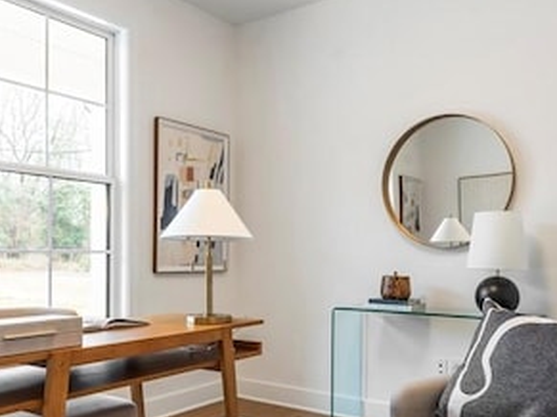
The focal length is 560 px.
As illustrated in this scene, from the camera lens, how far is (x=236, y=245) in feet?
14.0

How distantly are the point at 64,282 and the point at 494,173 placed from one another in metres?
2.51

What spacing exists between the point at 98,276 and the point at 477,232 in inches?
86.9

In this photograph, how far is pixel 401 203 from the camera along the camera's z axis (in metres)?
3.51

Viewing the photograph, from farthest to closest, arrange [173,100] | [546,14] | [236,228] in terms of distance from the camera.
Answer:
[173,100]
[546,14]
[236,228]

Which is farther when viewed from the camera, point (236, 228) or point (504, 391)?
point (236, 228)

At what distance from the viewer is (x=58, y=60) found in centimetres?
332

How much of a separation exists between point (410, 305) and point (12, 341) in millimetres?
2277

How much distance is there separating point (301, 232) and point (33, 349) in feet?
8.31

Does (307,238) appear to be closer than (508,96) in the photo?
No

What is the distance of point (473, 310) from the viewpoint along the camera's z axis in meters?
3.15

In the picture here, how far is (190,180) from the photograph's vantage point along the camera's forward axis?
12.8ft

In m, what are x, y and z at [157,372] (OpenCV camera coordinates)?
(-0.43, 0.59, 1.97)

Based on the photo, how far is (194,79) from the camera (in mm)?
4025

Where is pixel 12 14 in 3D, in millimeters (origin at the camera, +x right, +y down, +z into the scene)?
(-1395, -1004, 3114)

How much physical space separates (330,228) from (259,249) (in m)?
0.62

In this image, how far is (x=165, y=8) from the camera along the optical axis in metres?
3.86

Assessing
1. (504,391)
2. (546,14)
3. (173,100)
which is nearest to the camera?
(504,391)

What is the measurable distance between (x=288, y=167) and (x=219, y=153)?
526mm

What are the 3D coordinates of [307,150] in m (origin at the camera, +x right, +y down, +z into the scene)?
(0.20, -0.39, 3.95)

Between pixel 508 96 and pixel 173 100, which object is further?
pixel 173 100

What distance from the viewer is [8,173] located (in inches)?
118

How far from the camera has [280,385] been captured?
3888mm
